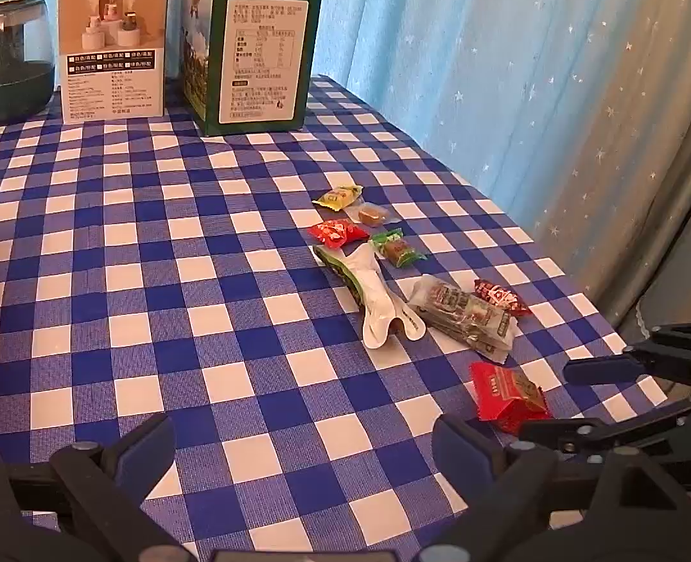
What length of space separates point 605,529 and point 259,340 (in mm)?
276

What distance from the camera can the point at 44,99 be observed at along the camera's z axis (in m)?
0.52

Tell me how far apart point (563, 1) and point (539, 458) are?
3.317 ft

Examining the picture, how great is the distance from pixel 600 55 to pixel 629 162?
29.0cm

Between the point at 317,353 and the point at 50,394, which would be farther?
the point at 317,353

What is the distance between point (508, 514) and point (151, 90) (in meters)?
0.60

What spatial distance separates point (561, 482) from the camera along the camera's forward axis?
0.270 ft

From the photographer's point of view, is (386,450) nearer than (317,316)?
Yes

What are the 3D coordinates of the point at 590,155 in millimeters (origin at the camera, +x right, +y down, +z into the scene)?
(633, -324, 1090)

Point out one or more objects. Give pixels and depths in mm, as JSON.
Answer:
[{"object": "dark jar", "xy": [9, 65], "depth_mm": 469}, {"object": "white box", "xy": [113, 59], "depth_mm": 487}, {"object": "green box", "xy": [253, 49], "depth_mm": 485}]

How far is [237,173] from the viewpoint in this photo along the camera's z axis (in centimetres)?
47.4

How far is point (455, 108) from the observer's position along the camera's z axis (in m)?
0.93

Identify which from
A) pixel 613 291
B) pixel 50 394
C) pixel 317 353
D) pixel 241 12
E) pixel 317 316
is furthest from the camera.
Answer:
pixel 613 291

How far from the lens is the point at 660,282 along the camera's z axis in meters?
1.12

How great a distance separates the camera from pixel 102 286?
32.1 cm

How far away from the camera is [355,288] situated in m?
0.35

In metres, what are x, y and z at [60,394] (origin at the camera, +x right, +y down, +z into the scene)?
(-0.172, 0.068, 0.247)

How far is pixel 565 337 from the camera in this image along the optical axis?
38.5 centimetres
